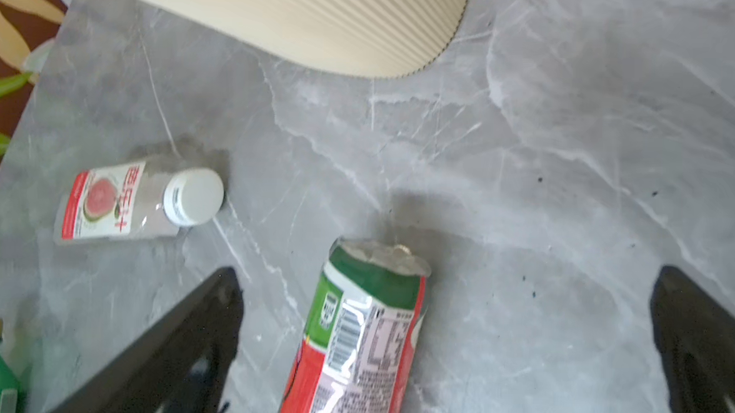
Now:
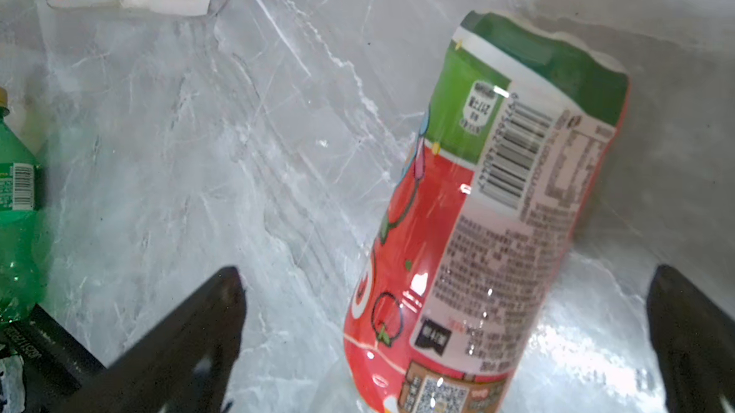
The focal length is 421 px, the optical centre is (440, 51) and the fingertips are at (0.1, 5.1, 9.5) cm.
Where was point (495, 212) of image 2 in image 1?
[338, 380]
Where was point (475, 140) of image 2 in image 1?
[326, 332]
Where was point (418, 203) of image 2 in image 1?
[297, 380]
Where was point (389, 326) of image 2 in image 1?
out of view
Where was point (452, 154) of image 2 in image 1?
[315, 343]
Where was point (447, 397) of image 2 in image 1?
out of view
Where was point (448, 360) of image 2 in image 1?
out of view
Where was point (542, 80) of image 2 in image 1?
[359, 289]
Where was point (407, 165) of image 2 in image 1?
[295, 353]
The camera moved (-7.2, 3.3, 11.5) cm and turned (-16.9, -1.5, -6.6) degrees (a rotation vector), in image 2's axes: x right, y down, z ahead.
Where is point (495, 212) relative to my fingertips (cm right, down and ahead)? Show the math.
Match in image 1: (338, 380)
Lens distortion: small
Corrected for the turn = (338, 380) rotated by (16.9, 1.5, 6.6) degrees = (339, 202)
Disparity in x = 339 − 495 = -156 px
Pixels from centre = 339 − 440 = -101 px
Depth = (focal length × move right − pixels from centre × move ahead) ÷ disparity = (421 × (-7.2) − (-101) × 11.5) ÷ (-156) = (-3031.2 − (-1161.5)) ÷ (-156) = -1869.7 ÷ (-156) = 12.0 cm
Right of the camera ≈ 1.6 cm
Down from the camera ≈ 4.3 cm
Offset = (right, down, depth) − fingertips = (1.6, 4.3, 12.0) − (0.1, 5.1, 9.5) = (1.5, -0.8, 2.5) cm
Between the fingers? no
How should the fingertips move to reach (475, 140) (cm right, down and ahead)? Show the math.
Match in image 1: (326, 332)
Lens distortion: small
Corrected for the turn = (326, 332) rotated by (16.9, 1.5, 6.6) degrees = (331, 166)
Disparity in x = 331 − 475 = -144 px
Pixels from centre = 331 − 440 = -109 px
Depth = (focal length × move right − pixels from centre × move ahead) ÷ disparity = (421 × (-7.2) − (-109) × 11.5) ÷ (-144) = (-3031.2 − (-1253.5)) ÷ (-144) = -1777.7 ÷ (-144) = 12.3 cm
Right of the camera ≈ 1.0 cm
Down from the camera ≈ 2.4 cm
Offset = (right, down, depth) − fingertips = (1.0, 2.4, 12.3) − (0.1, 5.1, 9.5) = (0.9, -2.7, 2.8) cm
Between the fingers? no
